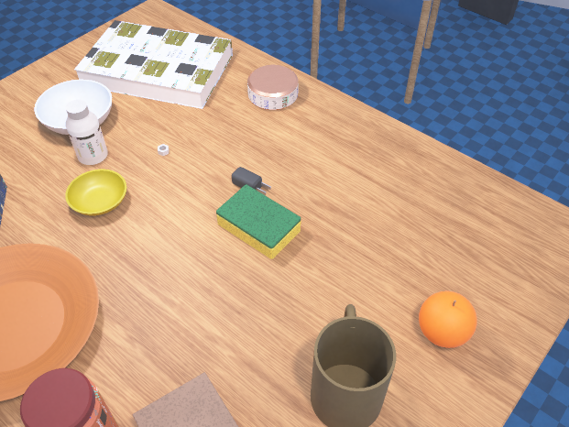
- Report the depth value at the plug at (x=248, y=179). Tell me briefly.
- Maybe 86.9 centimetres.
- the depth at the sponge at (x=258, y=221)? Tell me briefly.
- Depth: 80.9 centimetres.
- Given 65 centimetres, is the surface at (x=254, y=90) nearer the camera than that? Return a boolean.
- False
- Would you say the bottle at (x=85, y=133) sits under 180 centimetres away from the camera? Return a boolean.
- True
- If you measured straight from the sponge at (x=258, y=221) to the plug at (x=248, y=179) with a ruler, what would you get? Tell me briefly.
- roughly 8.7 centimetres
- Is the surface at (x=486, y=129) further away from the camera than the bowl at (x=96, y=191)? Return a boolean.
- True
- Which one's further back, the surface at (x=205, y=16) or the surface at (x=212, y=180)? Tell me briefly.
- My answer is the surface at (x=205, y=16).
